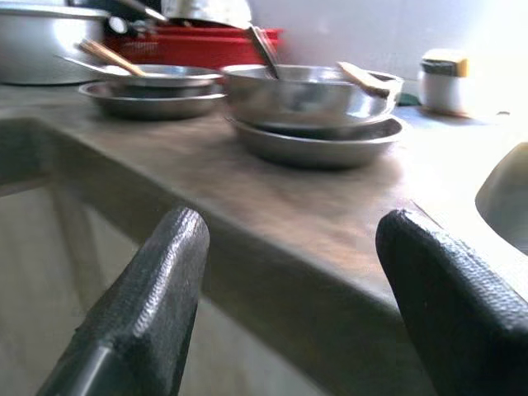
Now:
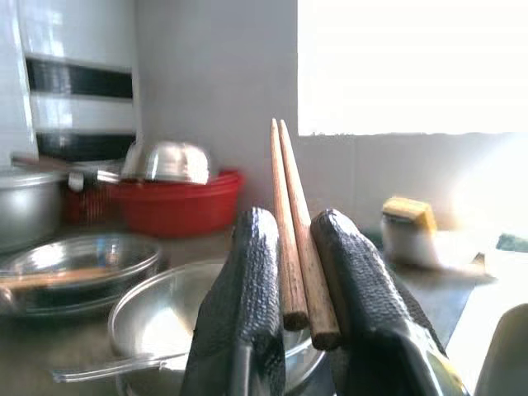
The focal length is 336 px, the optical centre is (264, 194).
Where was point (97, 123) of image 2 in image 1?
out of view
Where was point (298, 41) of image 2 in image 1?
out of view
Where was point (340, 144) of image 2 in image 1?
out of view
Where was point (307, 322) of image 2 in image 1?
on the gripper
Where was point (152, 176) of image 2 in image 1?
[199, 17]
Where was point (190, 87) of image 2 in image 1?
out of view
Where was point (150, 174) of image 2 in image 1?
[197, 14]
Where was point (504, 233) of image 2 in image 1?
out of view
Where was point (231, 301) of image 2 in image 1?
on the gripper
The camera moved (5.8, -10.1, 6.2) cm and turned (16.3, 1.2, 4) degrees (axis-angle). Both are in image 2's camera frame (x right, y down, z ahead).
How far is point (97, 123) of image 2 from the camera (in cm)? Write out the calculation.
Match in image 1: out of view, so can't triangulate
Estimated depth: about 98.1 cm
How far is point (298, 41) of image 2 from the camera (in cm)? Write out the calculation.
Match in image 1: out of view, so can't triangulate
Estimated depth: about 72.6 cm
